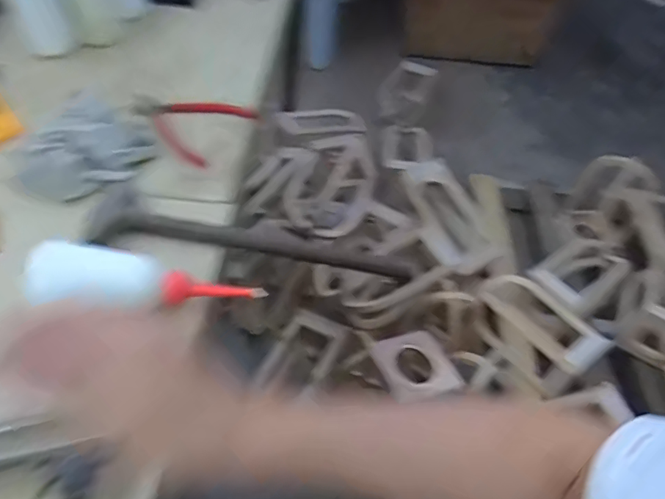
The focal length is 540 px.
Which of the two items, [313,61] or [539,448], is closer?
[539,448]

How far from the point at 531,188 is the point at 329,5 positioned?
99.8 cm

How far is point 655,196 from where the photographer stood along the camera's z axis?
140.2 centimetres

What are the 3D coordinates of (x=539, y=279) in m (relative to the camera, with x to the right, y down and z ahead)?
(0.428, 0.063, 1.115)

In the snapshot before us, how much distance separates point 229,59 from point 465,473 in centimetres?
76.4

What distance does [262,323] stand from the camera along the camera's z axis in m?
1.222

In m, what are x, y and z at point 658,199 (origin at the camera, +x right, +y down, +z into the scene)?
(0.852, -0.130, 1.413)

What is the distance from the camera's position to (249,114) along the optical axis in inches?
25.62

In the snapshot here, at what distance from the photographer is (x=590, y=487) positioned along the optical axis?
0.950ft

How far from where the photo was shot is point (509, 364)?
114.1 cm

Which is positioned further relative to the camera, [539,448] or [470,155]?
[470,155]

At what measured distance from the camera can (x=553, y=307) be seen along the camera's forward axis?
3.635 feet

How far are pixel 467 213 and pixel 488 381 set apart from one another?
1.393 feet

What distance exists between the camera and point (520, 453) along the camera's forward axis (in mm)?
313

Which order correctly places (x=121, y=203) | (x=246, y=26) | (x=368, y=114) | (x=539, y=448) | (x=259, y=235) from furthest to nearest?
(x=368, y=114)
(x=259, y=235)
(x=246, y=26)
(x=121, y=203)
(x=539, y=448)

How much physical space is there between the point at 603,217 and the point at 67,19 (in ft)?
4.249

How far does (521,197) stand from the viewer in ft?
4.765

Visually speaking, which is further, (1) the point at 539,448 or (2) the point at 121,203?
(2) the point at 121,203

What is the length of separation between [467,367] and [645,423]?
687 mm

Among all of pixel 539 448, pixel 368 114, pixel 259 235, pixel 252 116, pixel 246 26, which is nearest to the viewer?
pixel 539 448

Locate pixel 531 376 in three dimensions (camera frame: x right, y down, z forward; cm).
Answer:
(40.7, 26.1, 110.7)

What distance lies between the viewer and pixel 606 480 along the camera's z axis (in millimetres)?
282
